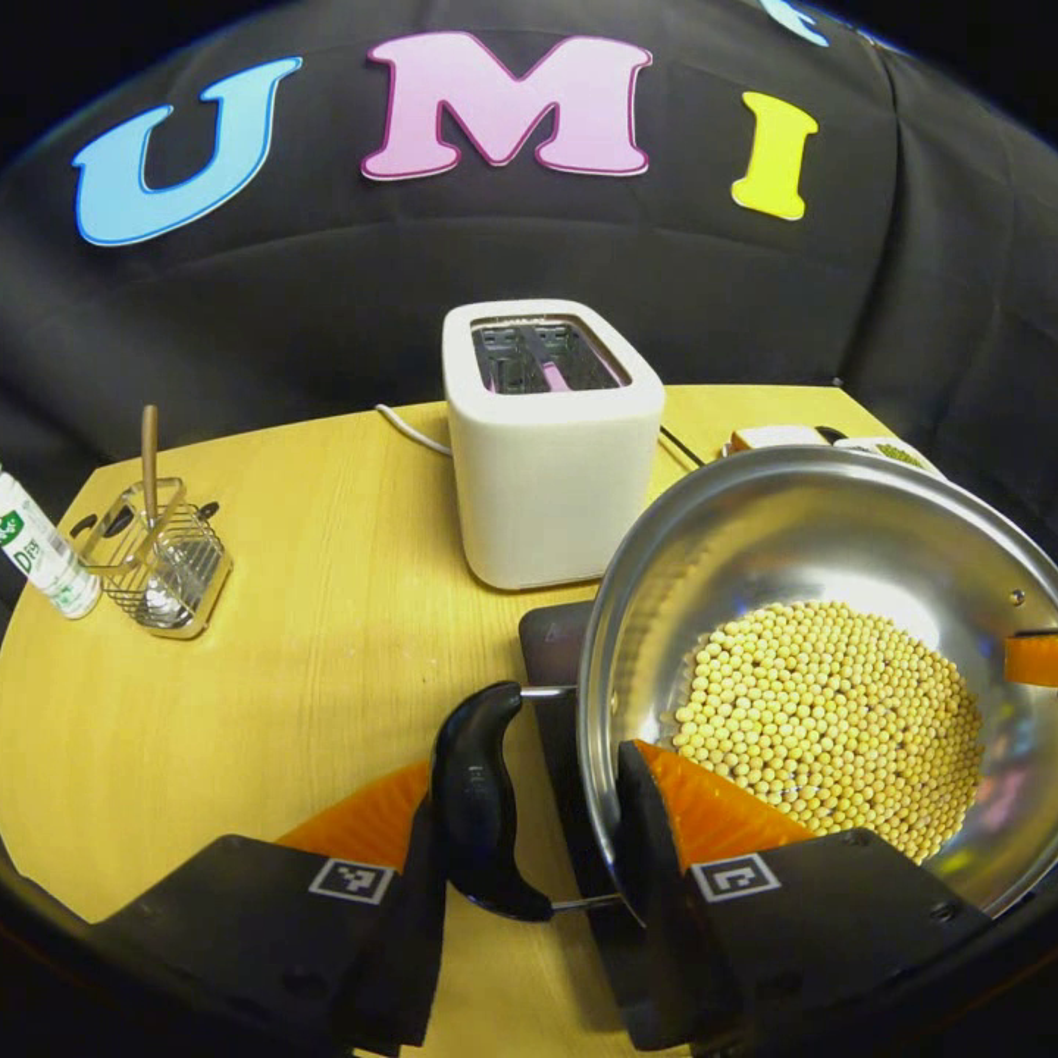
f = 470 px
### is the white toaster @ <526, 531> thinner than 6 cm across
nope

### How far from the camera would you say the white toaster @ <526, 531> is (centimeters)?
It's roughly 28.8 cm from the lens.

